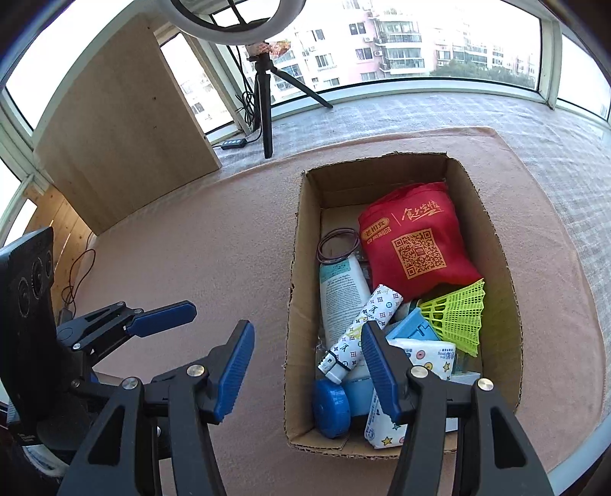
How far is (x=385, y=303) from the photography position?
17.1 cm

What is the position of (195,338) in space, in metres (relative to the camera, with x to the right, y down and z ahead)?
(-0.140, 0.093, 0.264)

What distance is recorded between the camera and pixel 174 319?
0.529 ft

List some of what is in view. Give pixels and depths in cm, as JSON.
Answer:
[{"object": "wooden board", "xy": [122, 141], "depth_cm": 34.4}, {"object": "blue round case", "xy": [330, 408], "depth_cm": 14.3}, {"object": "white tube", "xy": [339, 298], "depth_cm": 19.9}, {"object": "patterned white stick", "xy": [351, 337], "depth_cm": 16.8}, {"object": "open cardboard box", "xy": [301, 267], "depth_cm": 20.6}, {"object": "red bag", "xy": [416, 243], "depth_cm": 17.9}]

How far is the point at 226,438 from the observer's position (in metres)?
0.19

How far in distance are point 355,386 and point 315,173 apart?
212 mm

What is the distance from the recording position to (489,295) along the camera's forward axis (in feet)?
0.51

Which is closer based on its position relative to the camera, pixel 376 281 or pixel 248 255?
pixel 376 281

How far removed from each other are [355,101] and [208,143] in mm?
328

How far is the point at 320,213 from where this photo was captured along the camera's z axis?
0.911 feet

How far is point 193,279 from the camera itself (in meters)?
0.31

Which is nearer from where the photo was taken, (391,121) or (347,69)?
(391,121)

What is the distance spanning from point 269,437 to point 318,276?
17.5cm

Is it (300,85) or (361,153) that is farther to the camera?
(300,85)

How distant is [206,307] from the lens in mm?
281

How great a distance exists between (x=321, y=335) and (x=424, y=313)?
0.319 feet

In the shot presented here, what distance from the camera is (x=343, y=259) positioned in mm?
220

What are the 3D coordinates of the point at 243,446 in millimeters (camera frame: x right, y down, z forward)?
(-66, 190, 186)
